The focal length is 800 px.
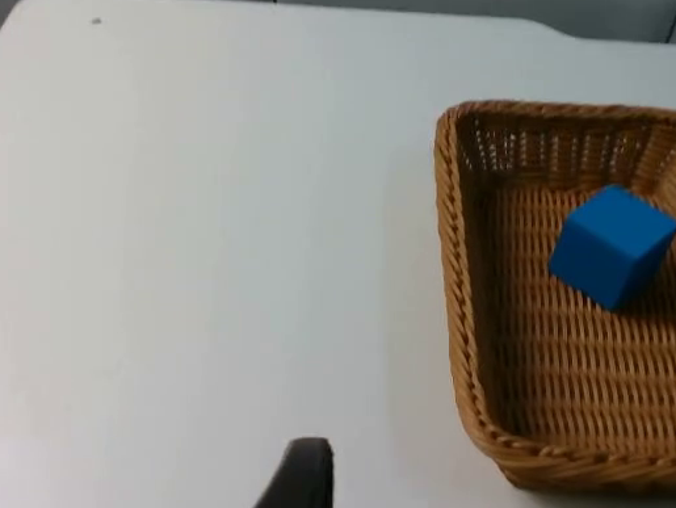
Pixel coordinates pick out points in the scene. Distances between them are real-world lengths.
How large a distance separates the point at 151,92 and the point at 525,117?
0.32m

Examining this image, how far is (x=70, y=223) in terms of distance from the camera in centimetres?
57.7

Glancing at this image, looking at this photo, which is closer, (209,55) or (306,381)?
(306,381)

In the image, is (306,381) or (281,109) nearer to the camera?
(306,381)

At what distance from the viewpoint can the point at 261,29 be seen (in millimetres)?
768

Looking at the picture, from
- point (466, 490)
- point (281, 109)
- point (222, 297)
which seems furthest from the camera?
point (281, 109)

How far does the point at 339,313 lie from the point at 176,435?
131 mm

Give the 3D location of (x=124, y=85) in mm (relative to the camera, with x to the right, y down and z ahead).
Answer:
(-183, -144, 696)

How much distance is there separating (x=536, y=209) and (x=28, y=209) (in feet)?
1.21

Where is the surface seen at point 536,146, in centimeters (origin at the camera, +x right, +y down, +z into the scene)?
(14.6, -7.9, 59.3)

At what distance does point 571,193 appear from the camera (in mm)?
603

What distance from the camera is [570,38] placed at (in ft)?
2.54

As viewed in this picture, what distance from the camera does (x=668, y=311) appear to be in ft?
1.72

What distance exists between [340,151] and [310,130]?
3.6 centimetres

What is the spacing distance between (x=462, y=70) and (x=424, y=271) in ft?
0.83

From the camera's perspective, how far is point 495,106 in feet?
1.90

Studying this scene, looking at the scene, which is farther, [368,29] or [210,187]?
[368,29]

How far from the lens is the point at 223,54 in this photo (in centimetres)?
73.7

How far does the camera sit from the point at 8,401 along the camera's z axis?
1.554 ft

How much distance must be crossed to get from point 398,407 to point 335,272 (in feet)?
0.38

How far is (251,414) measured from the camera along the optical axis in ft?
1.54

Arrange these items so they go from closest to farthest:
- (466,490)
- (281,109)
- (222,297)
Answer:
(466,490)
(222,297)
(281,109)

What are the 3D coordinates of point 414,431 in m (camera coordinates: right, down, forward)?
(0.044, 0.103, 0.466)
